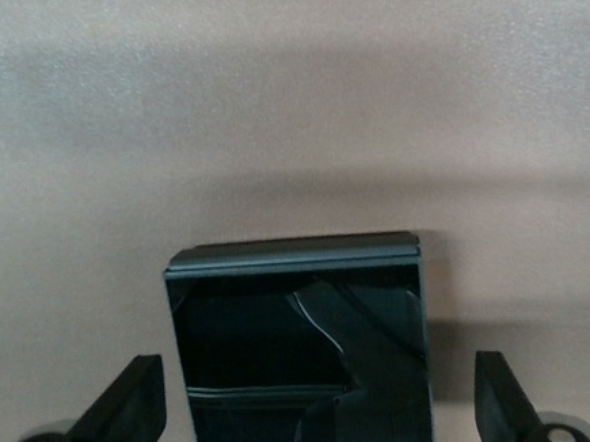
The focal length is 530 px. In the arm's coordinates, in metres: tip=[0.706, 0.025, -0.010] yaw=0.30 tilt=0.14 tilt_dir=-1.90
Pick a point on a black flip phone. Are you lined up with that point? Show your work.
Black flip phone: at (300, 354)
Going straight down, the gripper lands at: (322, 363)
Gap right in the picture ≈ -0.003 m
Gap up in the picture ≈ 0.015 m
Picture right, in the arm's axes = (cos(yaw), sin(yaw)) = (cos(0.30), sin(0.30)) = (0.955, 0.296)
Picture up, in the arm's axes = (-sin(yaw), cos(yaw)) = (-0.296, 0.955)
Move = gap right × picture right + gap up × picture up = -0.003 × (0.955, 0.296) + 0.015 × (-0.296, 0.955) = (-0.007, 0.013) m
New position = tip + move = (0.706, 0.025) + (-0.007, 0.013) = (0.699, 0.038) m
Length of the move = √((-0.007)² + 0.013²) = 0.015 m
Lined up (within 0.02 m)? 0.015 < 0.02, so yes
